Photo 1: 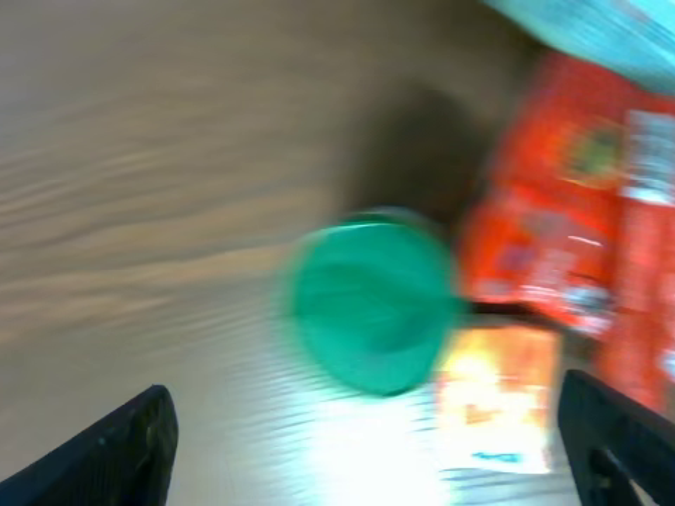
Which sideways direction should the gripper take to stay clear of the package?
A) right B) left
B) left
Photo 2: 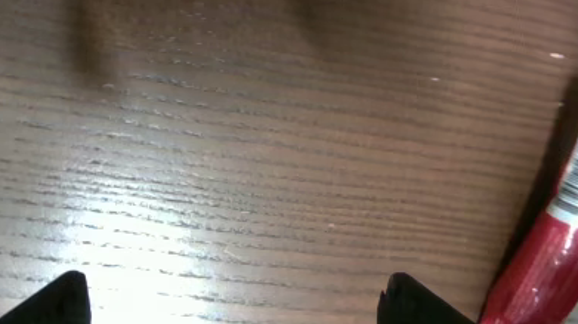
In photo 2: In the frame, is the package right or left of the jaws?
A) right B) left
A) right
